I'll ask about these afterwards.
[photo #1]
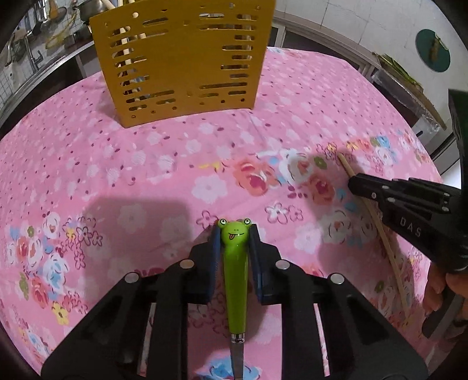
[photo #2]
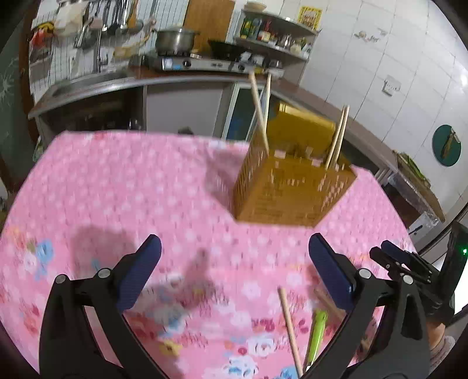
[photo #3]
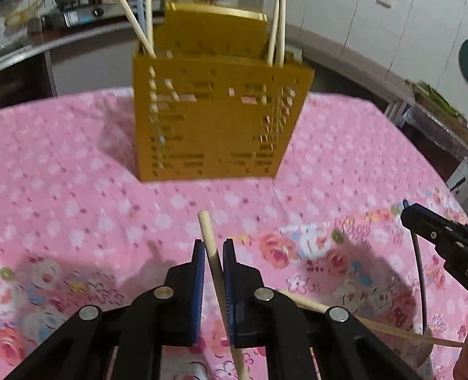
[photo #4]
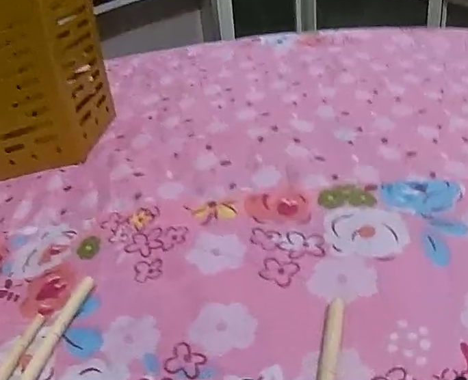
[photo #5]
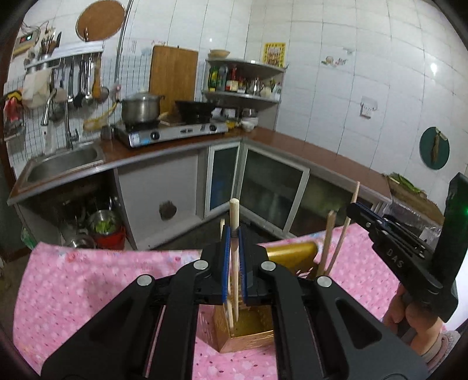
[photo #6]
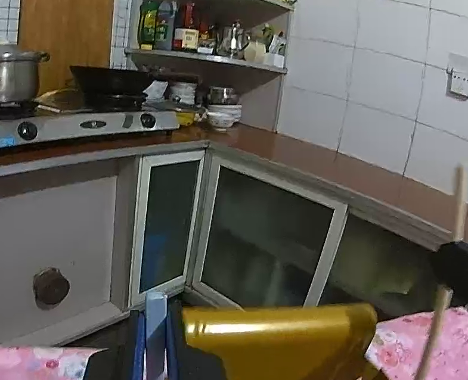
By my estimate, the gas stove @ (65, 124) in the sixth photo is 36.2 inches from the camera.
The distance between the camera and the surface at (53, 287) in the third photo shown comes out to 5.5 inches.
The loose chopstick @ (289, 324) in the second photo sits 6.7 inches from the camera.
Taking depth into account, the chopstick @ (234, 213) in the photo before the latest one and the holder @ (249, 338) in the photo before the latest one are 5.6 inches apart.
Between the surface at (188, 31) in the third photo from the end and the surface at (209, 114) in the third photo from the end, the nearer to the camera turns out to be the surface at (209, 114) in the third photo from the end.
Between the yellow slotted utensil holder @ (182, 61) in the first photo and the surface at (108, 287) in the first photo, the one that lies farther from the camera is the yellow slotted utensil holder @ (182, 61) in the first photo.
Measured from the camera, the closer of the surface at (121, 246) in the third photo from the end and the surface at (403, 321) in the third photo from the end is the surface at (403, 321) in the third photo from the end.
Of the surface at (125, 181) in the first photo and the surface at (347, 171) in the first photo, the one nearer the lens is the surface at (125, 181) in the first photo.
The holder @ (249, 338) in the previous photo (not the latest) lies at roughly 5.4 inches from the camera.
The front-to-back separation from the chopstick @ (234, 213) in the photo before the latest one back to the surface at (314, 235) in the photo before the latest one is 13.7 inches.
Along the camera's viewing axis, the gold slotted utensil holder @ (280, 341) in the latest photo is 6.2 inches out.
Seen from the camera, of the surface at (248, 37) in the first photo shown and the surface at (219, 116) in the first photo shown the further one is the surface at (219, 116) in the first photo shown.
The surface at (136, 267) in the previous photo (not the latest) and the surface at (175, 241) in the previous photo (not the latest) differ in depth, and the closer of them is the surface at (136, 267) in the previous photo (not the latest).
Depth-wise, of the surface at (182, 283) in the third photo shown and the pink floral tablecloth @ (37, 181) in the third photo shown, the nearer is the surface at (182, 283) in the third photo shown.
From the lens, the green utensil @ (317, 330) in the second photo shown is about 6.4 inches away.
